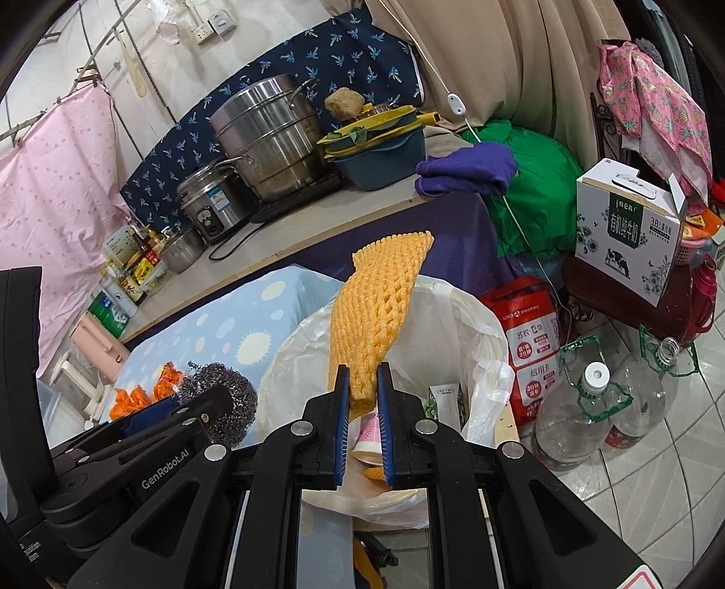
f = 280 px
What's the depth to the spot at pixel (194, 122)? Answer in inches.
30.7 inches
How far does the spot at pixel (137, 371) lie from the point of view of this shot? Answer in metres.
0.533 metres
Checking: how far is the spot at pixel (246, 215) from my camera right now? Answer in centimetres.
86.0 centimetres
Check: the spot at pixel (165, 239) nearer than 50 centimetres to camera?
no
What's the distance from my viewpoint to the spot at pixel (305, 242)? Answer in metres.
0.526 metres
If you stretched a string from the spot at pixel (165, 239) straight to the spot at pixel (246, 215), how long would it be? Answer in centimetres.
52.3 centimetres
